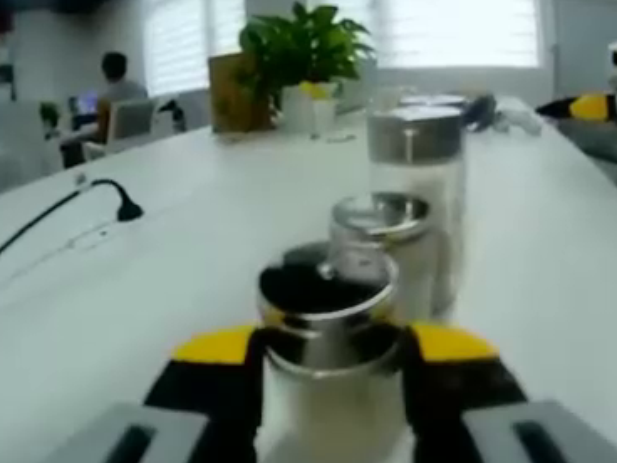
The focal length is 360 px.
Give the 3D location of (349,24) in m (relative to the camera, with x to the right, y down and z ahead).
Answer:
(0.108, -0.570, 0.844)

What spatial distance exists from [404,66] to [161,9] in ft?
9.51

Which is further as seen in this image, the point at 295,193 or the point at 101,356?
the point at 295,193

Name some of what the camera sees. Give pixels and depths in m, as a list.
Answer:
- white tabletop (594, 297): 0.178 m
- seasoning bottle (331, 356): 0.092 m

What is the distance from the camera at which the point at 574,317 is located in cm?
17.0

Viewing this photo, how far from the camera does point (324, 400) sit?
0.331 feet

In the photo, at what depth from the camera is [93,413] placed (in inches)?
5.81

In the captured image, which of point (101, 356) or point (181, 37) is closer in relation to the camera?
point (101, 356)

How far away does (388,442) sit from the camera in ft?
0.43

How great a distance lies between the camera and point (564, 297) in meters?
0.19

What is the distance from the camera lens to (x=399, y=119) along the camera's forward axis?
0.17m

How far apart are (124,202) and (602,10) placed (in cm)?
238.6

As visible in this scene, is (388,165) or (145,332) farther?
(145,332)

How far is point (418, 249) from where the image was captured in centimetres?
13.6

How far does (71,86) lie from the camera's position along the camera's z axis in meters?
3.92

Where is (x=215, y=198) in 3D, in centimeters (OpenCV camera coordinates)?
(-12.8, -4.2, 47.0)

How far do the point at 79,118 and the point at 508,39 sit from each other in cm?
344.9

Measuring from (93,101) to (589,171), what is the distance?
3.27 metres
